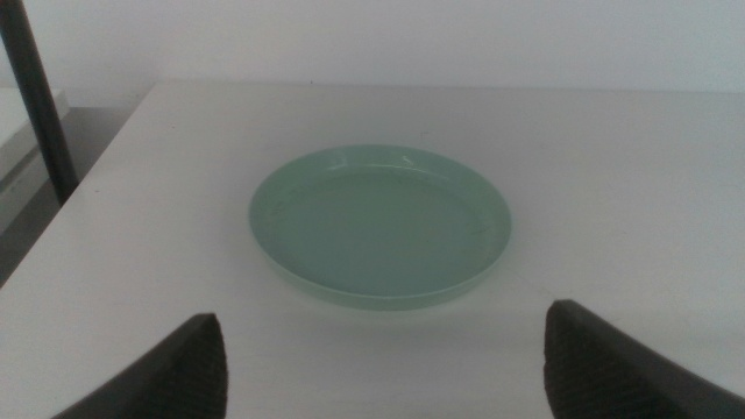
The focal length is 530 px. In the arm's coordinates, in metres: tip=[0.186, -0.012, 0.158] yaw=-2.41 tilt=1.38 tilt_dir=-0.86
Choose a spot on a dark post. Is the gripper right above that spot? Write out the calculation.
Dark post: pixel (34, 99)
Going straight down, the gripper lands: below the picture
Offset right in the picture: about -0.231 m
Offset up in the picture: about 0.268 m
Picture right, in the arm's axes = (cos(yaw), sin(yaw)) = (cos(-2.41), sin(-2.41)) = (-0.744, -0.668)
Picture up, in the arm's axes = (-sin(yaw), cos(yaw)) = (0.668, -0.744)
Move = offset right * picture right + offset up * picture up = -0.231 * (-0.744, -0.668) + 0.268 * (0.668, -0.744) = (0.351, -0.045) m
New position = tip + move = (0.186, -0.012) + (0.351, -0.045) = (0.537, -0.057) m
Distance to move = sqrt(0.351^2 + (-0.045)^2) = 0.354 m
Lined up (within 0.02 m)? 0.354 >= 0.02, so no
